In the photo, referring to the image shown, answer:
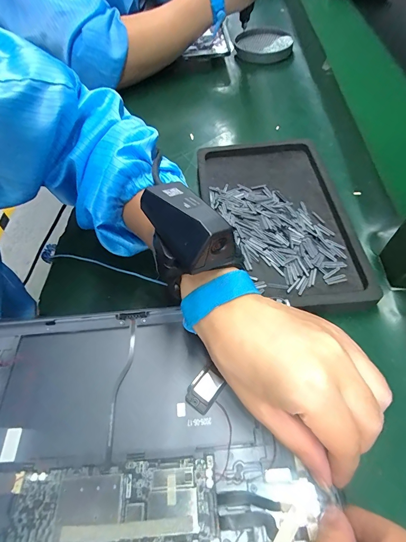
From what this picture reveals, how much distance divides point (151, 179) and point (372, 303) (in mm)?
230

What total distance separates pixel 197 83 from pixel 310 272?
48.0 cm

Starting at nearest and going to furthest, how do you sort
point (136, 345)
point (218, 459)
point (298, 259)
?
point (218, 459), point (136, 345), point (298, 259)

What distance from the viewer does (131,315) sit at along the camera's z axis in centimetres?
26.0

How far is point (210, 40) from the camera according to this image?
23.38 inches

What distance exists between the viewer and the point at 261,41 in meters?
0.598

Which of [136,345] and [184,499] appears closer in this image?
[184,499]

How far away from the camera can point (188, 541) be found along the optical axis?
0.569 feet

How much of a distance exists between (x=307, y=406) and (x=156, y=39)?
70.3 cm

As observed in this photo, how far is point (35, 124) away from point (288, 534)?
30.7 cm

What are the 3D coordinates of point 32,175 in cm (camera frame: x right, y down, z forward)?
(-14.0, -7.8, 25.6)

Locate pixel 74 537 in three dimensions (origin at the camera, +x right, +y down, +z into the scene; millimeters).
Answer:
(-72, 150, 176)

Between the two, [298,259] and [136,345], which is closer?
[136,345]

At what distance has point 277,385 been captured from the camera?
16.1 cm

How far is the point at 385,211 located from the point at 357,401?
0.269 m

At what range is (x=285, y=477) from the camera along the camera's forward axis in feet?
0.622

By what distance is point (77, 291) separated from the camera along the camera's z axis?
33.1 cm

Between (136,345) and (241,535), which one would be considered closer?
(241,535)

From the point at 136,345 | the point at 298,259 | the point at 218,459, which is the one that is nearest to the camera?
the point at 218,459

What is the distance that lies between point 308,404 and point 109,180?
19.8 cm

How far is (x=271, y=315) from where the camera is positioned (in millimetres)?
187

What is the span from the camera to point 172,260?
0.633ft

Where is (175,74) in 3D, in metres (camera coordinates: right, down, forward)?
(-0.054, -0.389, 0.620)
